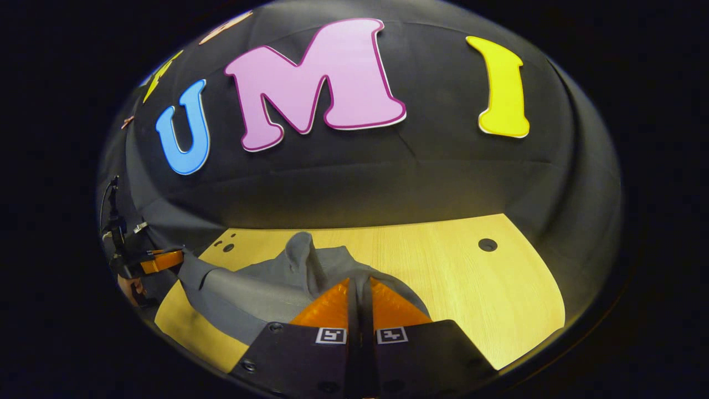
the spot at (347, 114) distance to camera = 28.4 cm
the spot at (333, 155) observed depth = 34.8 cm
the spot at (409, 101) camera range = 25.5 cm
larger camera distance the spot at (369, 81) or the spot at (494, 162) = The spot at (494, 162)
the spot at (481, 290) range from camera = 24.2 cm
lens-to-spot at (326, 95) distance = 25.8 cm
